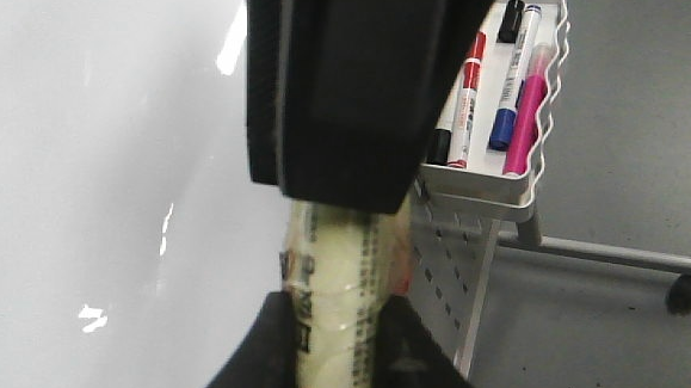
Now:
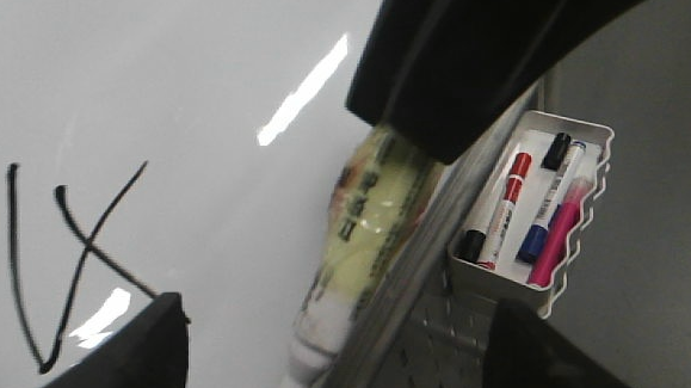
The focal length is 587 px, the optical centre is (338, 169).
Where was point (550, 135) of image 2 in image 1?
[501, 5]
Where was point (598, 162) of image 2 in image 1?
[557, 24]
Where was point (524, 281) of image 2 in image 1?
[499, 172]
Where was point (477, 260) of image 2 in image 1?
[447, 161]
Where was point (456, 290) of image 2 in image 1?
[433, 195]
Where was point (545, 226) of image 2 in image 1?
[512, 107]
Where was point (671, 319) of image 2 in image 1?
[655, 162]
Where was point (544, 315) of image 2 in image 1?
[527, 202]
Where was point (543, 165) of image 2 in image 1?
[499, 40]
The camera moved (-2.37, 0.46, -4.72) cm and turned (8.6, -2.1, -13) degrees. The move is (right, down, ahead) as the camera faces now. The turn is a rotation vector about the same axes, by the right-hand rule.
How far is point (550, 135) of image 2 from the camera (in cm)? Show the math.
Same point in image 1: (501, 5)
Lens distortion: small
Without the rotation = (501, 5) rotated by (-8.6, 2.1, 13) degrees = (542, 137)
Parallax in x = 542 - 550 = -8 px, too small to triangulate
Estimated depth ~ 55.3 cm
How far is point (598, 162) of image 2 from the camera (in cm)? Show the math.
Same point in image 1: (557, 24)
Lens distortion: small
Without the rotation = (557, 24) rotated by (-8.6, 2.1, 13) degrees = (594, 167)
Parallax in y = 167 - 162 = 5 px, too small to triangulate
Estimated depth ~ 53.0 cm
